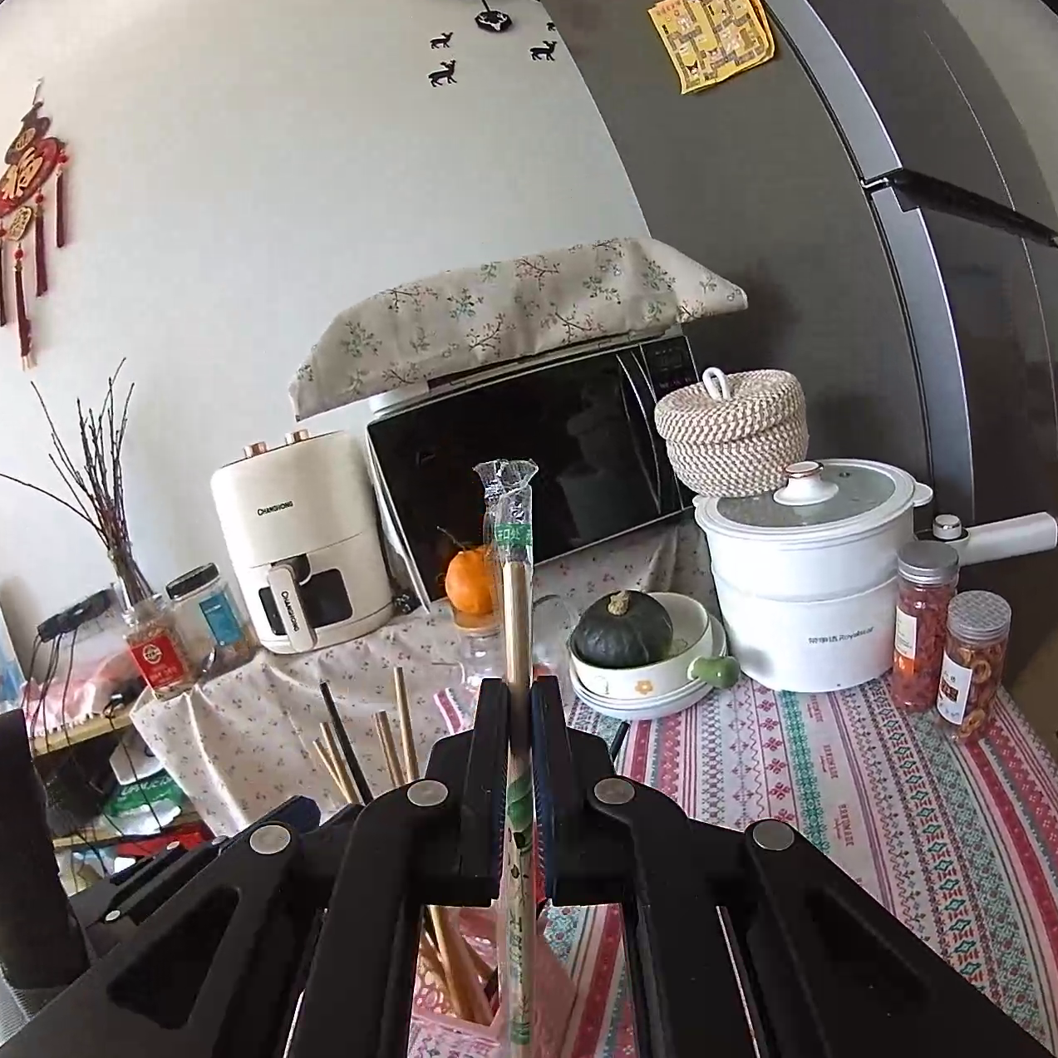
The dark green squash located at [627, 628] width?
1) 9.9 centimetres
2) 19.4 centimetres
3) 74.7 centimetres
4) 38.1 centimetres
1)
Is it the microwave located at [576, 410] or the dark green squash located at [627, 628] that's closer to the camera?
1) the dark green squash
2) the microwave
1)
